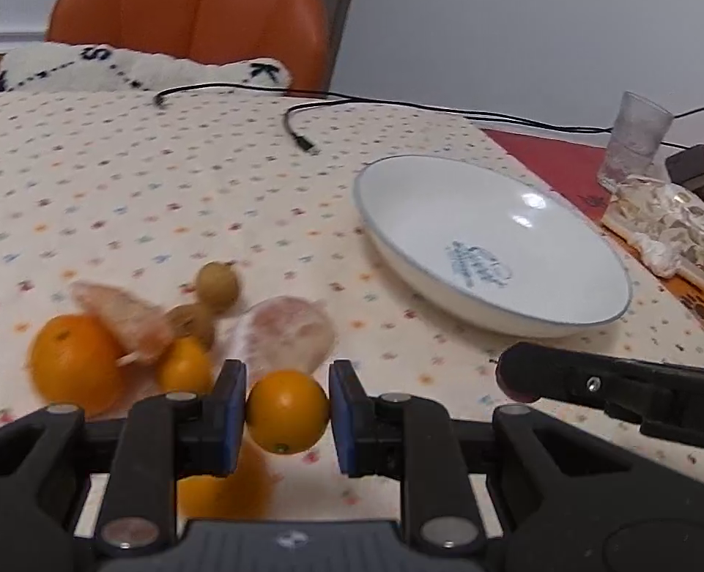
which farther the point at (x=81, y=269) vs the point at (x=366, y=34) - the point at (x=366, y=34)
depth of the point at (x=338, y=207) - 402 mm
lens-to-point at (x=375, y=72) distance - 1643 mm
sensor-to-point at (x=174, y=293) distance - 277 mm
the point at (x=130, y=94) depth value - 490 mm
the point at (x=116, y=381) range from camera - 196 mm
dist the point at (x=81, y=269) to the point at (x=130, y=94) - 295 mm
distance the point at (x=174, y=293) to the point at (x=338, y=207) - 163 mm
